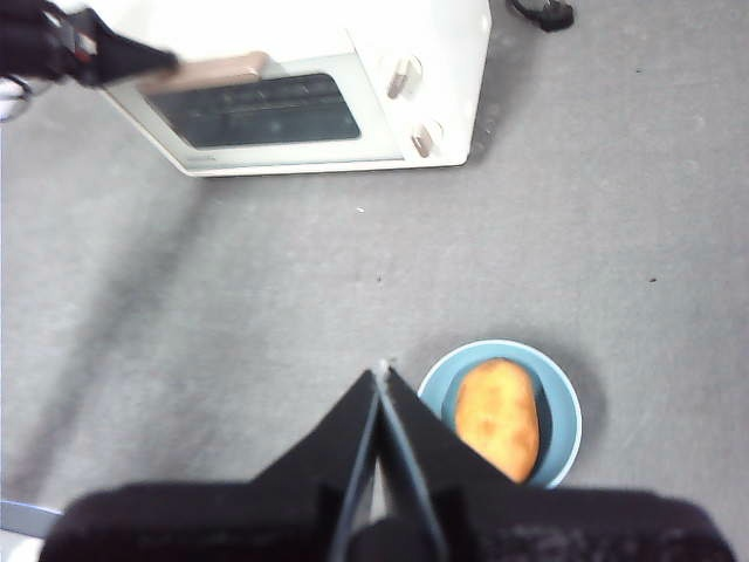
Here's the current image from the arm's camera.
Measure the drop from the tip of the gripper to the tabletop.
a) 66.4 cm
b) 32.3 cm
b
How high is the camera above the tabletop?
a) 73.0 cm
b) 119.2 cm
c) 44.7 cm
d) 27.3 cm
c
